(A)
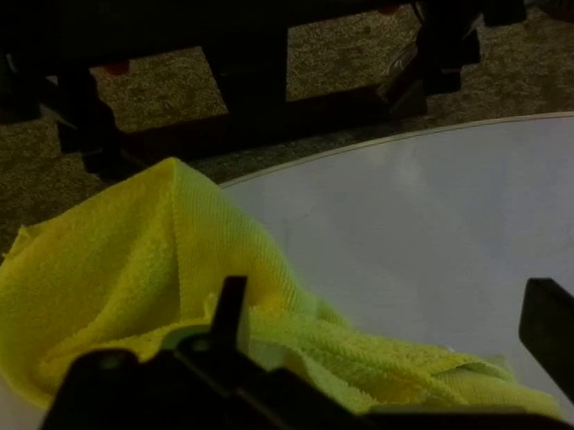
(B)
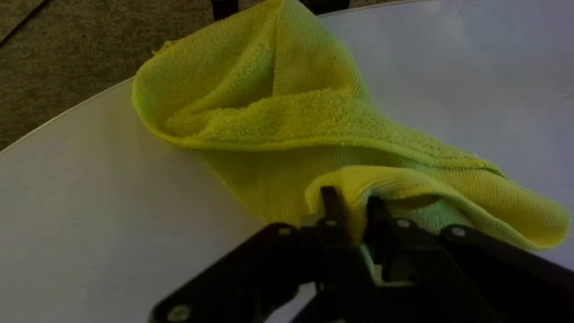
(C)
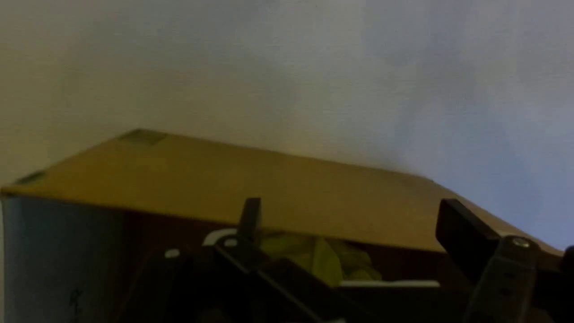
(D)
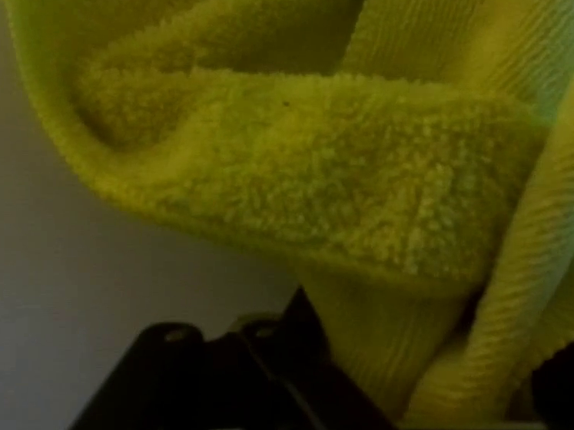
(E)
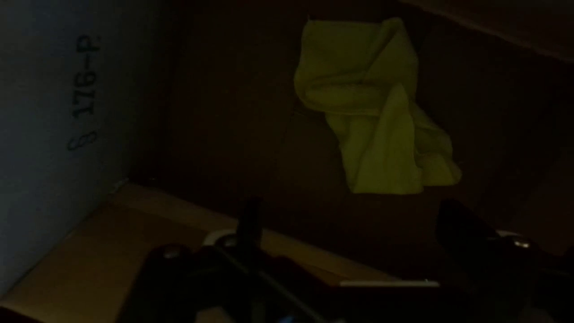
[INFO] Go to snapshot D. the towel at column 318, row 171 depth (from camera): 112 mm
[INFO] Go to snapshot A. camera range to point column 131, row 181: 269 mm
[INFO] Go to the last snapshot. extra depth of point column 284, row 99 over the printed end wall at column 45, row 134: 172 mm
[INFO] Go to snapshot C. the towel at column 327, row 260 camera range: 472 mm
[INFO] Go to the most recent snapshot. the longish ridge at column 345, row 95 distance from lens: 378 mm
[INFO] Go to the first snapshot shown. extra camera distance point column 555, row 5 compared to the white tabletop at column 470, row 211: 717 mm
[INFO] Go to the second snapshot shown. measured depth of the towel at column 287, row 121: 203 mm
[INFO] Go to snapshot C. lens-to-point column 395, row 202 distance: 358 mm
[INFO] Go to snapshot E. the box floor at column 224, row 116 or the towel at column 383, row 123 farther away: the box floor
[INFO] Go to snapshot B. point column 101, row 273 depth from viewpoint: 246 mm
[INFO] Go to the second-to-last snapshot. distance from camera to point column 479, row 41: 128 mm
